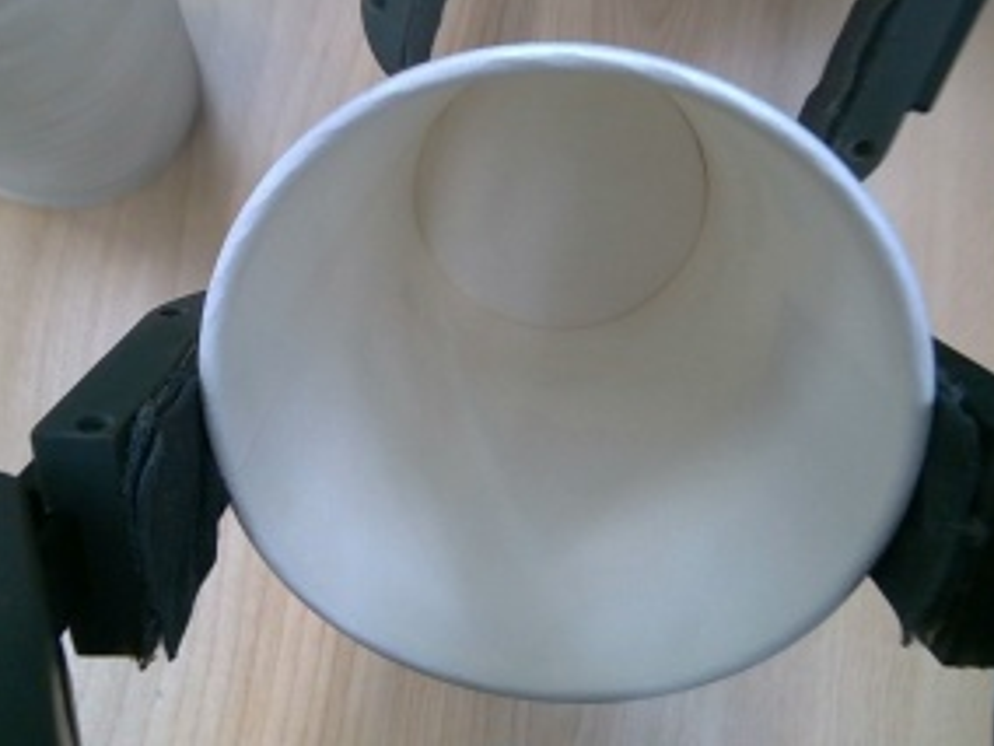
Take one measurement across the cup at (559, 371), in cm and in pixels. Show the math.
Actual size ≈ 7.1 cm
Opposite edges: (201, 371), (932, 371)
Size in the image = 932 − 201 = 731 px
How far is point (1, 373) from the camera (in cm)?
19.5
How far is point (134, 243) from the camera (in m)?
0.205
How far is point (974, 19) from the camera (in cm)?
11.2
